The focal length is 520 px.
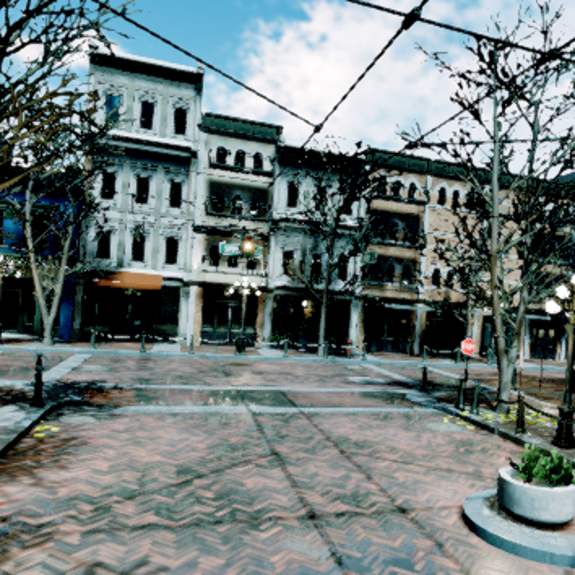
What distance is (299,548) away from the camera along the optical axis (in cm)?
584

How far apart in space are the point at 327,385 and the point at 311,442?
7472mm

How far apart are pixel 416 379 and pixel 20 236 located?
65.3 ft

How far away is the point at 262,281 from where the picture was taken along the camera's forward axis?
95.4 feet

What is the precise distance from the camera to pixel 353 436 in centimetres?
1101

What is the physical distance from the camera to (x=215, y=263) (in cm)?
2915

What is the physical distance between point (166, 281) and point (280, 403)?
15.6 m

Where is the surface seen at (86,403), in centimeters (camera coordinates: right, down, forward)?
(-470, 285, 1317)

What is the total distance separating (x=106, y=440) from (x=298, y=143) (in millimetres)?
22411

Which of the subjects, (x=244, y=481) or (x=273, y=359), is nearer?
(x=244, y=481)

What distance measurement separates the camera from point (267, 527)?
6392mm

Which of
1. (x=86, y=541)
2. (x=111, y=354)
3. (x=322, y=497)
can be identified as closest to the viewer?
(x=86, y=541)

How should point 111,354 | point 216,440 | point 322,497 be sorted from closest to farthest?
1. point 322,497
2. point 216,440
3. point 111,354

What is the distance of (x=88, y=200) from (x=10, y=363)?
11.1m

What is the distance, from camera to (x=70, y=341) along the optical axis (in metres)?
26.4

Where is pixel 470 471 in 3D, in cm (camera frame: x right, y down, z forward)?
(330, 333, 878)

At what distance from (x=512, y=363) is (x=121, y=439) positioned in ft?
32.5

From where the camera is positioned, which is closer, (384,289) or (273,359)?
(273,359)

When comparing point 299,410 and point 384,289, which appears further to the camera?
point 384,289

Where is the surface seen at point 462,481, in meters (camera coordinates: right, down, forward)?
(2.96, 3.28, 8.24)

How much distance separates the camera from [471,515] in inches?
254

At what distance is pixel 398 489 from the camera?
7.79m

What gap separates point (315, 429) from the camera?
1148 centimetres
